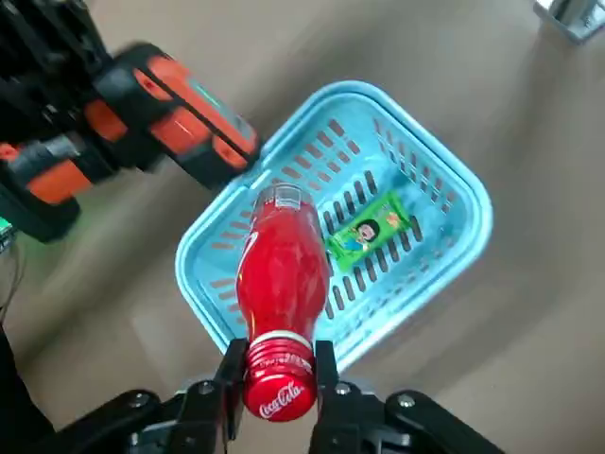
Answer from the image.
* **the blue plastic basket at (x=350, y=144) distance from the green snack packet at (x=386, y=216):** 10.9 centimetres
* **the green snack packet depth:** 50.4 centimetres
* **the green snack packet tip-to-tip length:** 11.9 centimetres
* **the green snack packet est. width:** 5.1 centimetres
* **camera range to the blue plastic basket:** 48.5 centimetres
